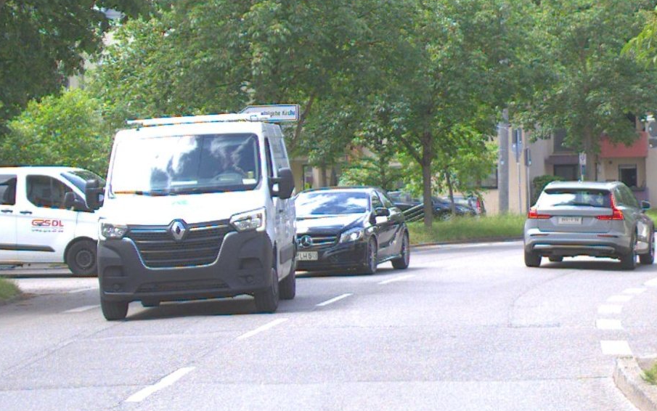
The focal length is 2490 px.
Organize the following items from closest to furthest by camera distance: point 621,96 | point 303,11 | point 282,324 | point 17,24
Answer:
point 282,324 → point 17,24 → point 303,11 → point 621,96

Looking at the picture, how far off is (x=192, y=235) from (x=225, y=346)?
5.47 meters

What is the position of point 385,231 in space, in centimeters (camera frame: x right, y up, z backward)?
(90, -40, -3948)

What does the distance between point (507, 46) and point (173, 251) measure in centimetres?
4053

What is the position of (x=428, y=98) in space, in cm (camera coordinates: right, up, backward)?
(233, 247, -5782)

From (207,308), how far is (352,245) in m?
11.4

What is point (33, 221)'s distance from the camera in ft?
147

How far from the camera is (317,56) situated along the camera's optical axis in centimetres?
5438

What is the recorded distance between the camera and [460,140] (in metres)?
71.7

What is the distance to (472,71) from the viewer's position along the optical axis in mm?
65551

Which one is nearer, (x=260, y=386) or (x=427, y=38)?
(x=260, y=386)

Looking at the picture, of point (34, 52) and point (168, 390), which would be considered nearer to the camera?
point (168, 390)

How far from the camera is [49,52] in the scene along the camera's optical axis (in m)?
37.0

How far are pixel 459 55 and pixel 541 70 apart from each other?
272 cm

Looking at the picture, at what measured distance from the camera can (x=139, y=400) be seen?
1744 cm

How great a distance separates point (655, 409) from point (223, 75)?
40.1 metres

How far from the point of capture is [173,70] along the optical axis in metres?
55.2

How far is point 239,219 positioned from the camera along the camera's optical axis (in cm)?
2801

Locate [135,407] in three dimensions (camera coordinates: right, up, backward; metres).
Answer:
(-1.31, -1.36, -16.92)

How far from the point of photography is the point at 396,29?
5712 cm

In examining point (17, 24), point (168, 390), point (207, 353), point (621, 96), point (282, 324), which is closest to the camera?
point (168, 390)

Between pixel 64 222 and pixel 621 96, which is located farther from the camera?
pixel 621 96

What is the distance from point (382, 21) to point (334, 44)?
3.27 m
